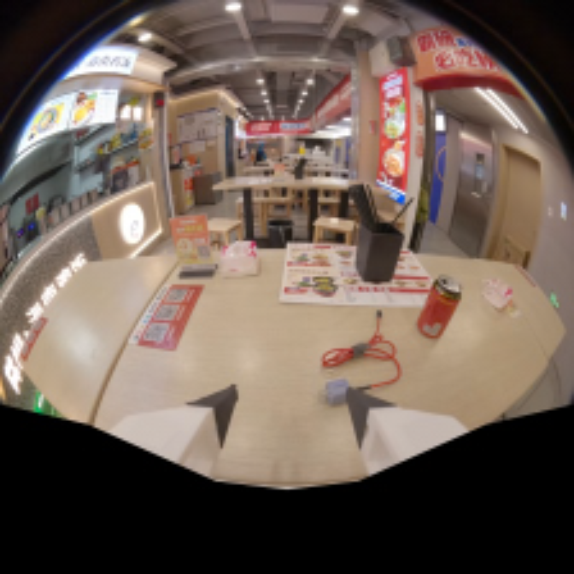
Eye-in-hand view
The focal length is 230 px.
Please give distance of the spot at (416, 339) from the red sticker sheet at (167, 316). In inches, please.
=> around 19.5 inches
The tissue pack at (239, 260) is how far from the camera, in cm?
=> around 51.9 centimetres
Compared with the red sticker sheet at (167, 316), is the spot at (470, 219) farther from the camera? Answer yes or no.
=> yes
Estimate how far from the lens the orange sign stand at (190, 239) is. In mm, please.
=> around 511 millimetres
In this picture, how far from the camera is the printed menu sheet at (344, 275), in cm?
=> around 54.3 centimetres
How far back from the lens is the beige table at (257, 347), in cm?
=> around 36.1 centimetres
